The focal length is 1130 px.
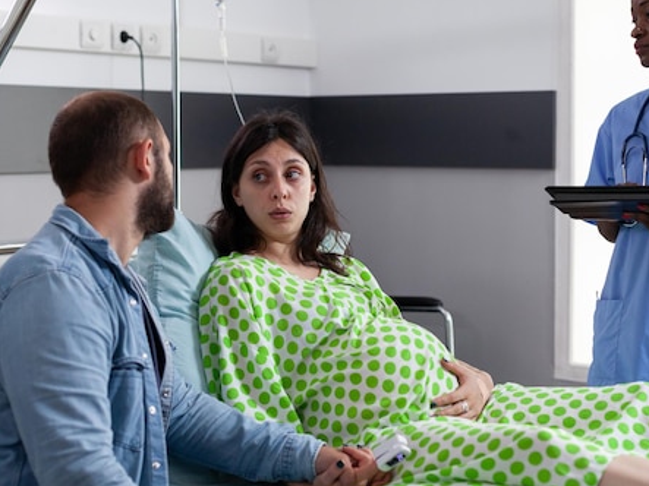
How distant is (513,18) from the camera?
3691 millimetres

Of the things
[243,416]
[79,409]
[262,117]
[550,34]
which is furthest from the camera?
[550,34]

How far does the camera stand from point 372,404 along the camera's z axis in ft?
7.27

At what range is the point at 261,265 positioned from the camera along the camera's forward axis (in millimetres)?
2424

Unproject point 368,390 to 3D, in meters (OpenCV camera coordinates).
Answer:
(0.09, 0.29, 2.23)

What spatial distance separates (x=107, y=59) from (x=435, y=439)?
1.90 meters

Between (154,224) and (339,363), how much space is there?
61 centimetres

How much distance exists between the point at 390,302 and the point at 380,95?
1593 mm

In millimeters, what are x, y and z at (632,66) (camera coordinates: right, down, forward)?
(982, -563, 3576)

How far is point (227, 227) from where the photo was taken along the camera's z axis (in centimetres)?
258

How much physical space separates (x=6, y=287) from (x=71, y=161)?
0.75 feet

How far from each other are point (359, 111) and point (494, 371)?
1.05 m

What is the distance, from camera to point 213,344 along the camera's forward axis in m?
2.30

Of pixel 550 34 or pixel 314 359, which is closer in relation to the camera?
pixel 314 359

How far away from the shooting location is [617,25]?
358 cm

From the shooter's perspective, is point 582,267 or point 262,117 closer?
point 262,117

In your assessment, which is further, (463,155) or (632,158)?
(463,155)

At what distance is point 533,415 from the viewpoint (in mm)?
2227

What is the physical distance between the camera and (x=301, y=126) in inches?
102

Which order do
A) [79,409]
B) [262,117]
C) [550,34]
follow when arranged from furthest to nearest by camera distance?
[550,34]
[262,117]
[79,409]

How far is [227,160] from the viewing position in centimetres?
259

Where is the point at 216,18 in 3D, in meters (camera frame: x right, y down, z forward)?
(-0.37, -0.76, 3.84)

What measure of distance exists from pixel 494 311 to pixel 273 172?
1544mm
